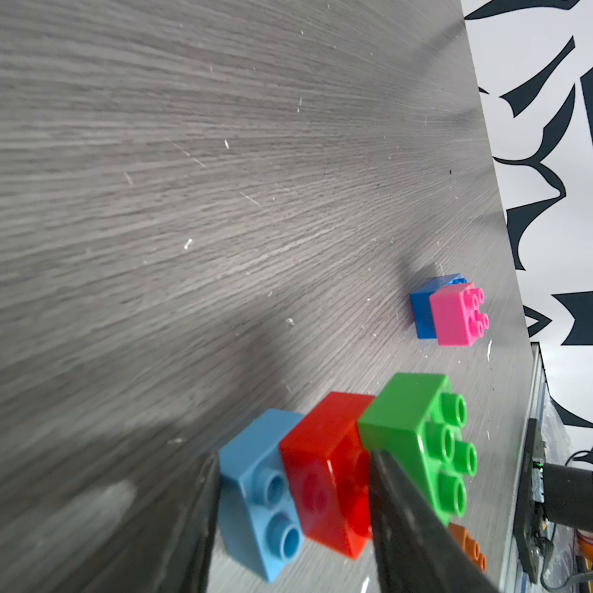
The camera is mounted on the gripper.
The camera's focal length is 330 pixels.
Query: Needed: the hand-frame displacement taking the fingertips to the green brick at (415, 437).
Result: Approximately 3.2 centimeters right, 1.9 centimeters up and 0.4 centimeters back.
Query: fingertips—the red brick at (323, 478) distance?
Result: The gap is 1.6 centimeters.
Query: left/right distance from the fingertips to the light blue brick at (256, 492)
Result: It comes to 0.7 centimeters left.
